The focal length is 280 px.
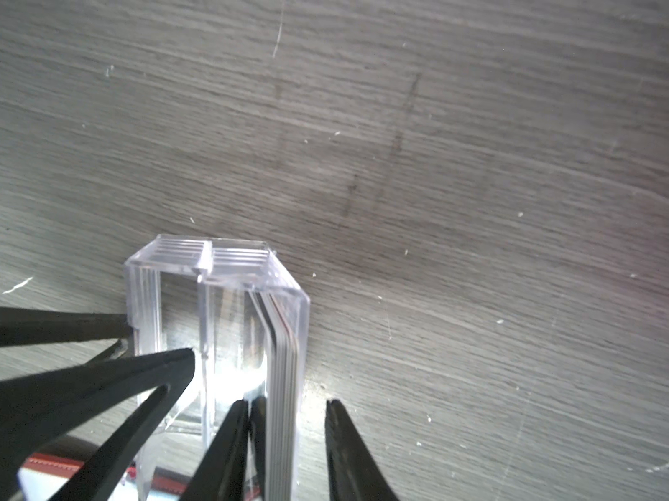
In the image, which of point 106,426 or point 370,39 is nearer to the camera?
point 370,39

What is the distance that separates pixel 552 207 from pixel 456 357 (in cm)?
7.4

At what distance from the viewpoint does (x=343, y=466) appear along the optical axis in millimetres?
70

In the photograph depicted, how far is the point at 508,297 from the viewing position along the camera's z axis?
14.0 cm

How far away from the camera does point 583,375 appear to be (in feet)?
0.483

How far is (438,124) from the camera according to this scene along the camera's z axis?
0.128 m

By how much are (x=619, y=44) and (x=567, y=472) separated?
178mm

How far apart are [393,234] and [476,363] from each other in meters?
0.071

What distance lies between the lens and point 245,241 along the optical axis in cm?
13.3

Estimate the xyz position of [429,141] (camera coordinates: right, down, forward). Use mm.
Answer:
(39, -44, 129)

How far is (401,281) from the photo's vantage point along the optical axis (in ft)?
0.453

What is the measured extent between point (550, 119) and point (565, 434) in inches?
5.36

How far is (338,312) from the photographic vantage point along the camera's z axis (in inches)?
5.51

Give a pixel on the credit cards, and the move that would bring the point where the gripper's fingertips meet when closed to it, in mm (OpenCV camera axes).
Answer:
[281, 380], offset (-3, -11, -2)

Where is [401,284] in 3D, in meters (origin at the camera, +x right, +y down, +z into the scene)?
(0.030, 0.015, 0.138)

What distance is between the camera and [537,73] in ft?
0.413

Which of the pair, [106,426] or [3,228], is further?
[106,426]
